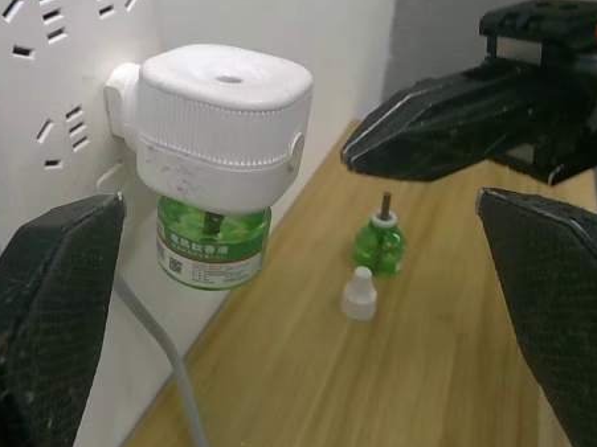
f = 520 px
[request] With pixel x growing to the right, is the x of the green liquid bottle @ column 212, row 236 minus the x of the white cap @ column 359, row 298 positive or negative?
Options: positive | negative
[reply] negative
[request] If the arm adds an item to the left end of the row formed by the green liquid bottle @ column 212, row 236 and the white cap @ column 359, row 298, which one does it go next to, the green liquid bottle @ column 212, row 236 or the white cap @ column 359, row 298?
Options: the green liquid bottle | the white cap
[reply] the green liquid bottle
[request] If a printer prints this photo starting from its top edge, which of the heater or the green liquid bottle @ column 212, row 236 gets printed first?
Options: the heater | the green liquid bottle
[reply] the heater
